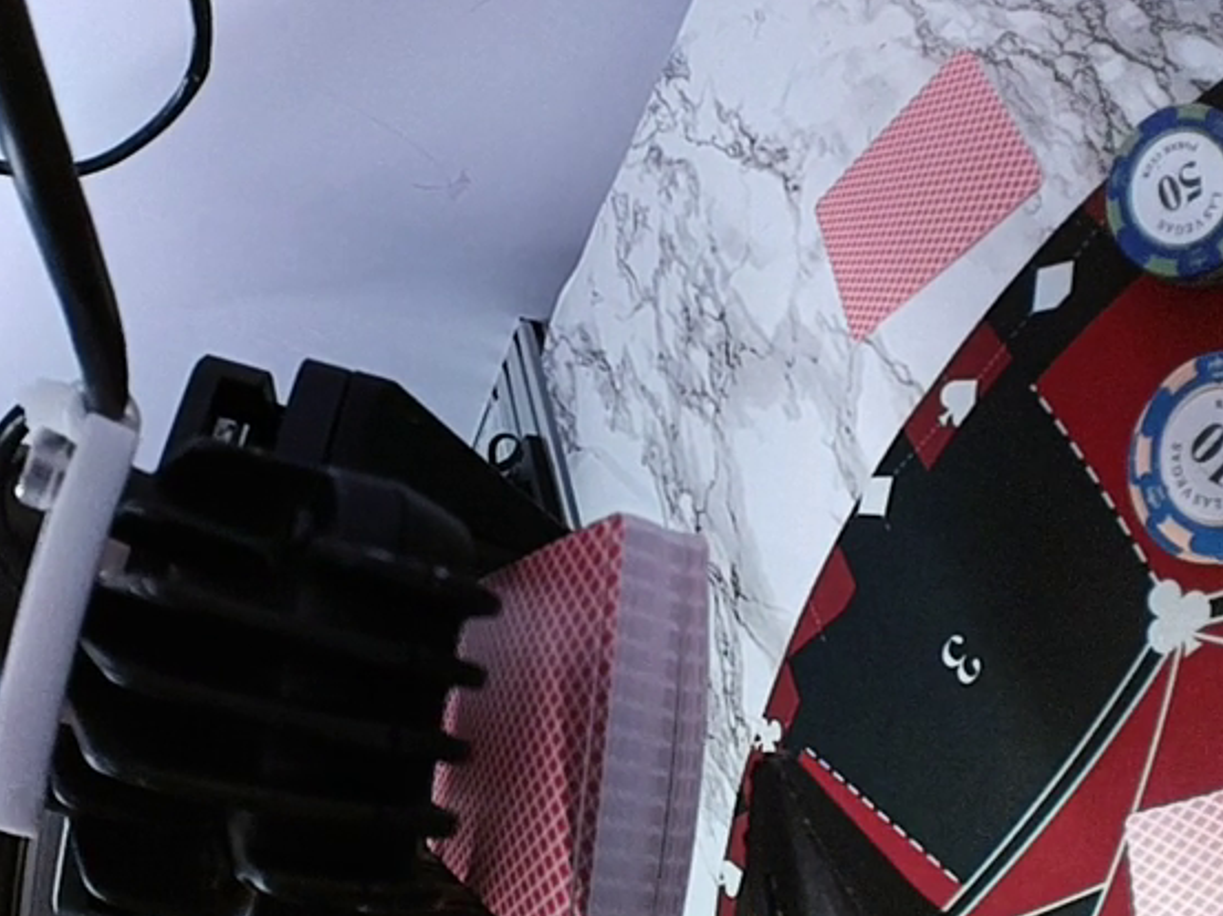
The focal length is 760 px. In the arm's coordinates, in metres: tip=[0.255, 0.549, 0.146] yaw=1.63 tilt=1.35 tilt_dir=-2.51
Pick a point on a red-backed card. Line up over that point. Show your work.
Red-backed card: at (949, 169)
Where the gripper would land: (564, 798)
Gap right in the picture: about 0.013 m
Gap up in the picture: about 0.165 m
Picture right, in the arm's axes = (cos(yaw), sin(yaw)) = (cos(1.63), sin(1.63)) = (-0.059, 0.998)
Picture up, in the arm's axes = (-sin(yaw), cos(yaw)) = (-0.998, -0.059)
Move = gap right * picture right + gap up * picture up = 0.013 * (-0.059, 0.998) + 0.165 * (-0.998, -0.059) = (-0.165, 0.003) m
Goal = tip + move = (0.255, 0.549) + (-0.165, 0.003) = (0.090, 0.552) m
Length of the move = sqrt((-0.165)^2 + 0.003^2) = 0.165 m
Lined up before the move (within 0.02 m)? 0.165 >= 0.02, so no
